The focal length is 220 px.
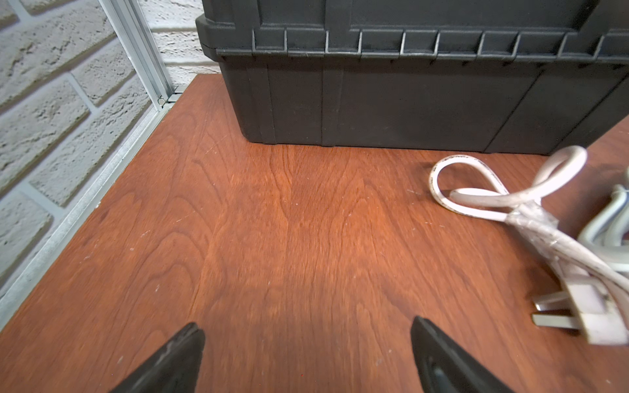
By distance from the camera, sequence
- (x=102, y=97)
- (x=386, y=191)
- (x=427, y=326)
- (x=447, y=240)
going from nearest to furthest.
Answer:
(x=427, y=326), (x=447, y=240), (x=386, y=191), (x=102, y=97)

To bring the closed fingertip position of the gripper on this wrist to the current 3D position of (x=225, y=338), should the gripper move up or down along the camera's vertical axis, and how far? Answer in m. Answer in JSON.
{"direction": "down", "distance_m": 0.034}

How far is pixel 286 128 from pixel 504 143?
0.236m

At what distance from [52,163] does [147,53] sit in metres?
0.220

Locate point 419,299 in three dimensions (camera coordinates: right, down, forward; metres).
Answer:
(0.078, 0.066, 0.158)

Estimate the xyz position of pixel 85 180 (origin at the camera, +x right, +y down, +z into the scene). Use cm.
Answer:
(-28.9, -2.5, 28.3)

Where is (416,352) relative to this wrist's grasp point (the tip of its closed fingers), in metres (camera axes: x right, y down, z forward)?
(0.044, 0.009, -0.004)

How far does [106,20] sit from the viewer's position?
305 mm

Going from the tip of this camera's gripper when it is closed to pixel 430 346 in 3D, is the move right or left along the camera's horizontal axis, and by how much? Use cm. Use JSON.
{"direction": "right", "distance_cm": 4.4}

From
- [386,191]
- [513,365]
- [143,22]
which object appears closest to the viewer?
[513,365]

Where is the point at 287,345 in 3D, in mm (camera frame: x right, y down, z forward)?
(-15, 87, 142)

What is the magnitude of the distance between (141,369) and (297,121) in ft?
0.698

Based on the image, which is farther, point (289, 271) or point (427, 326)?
point (289, 271)

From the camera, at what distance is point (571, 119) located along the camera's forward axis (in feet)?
0.681

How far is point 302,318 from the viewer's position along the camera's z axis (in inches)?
5.96

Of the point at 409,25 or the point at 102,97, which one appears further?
the point at 102,97

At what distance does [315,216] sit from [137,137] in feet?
1.114

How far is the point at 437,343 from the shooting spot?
7.6 cm

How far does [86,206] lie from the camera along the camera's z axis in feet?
0.898

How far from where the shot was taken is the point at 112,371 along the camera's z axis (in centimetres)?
13.5

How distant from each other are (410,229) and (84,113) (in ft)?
1.328

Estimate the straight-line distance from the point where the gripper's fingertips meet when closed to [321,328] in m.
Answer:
0.060

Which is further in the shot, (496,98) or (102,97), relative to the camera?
(102,97)

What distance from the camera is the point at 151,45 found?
0.362 meters

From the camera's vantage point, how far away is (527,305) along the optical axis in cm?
15.5

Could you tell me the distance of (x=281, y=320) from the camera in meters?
0.151

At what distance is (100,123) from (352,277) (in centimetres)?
37.8
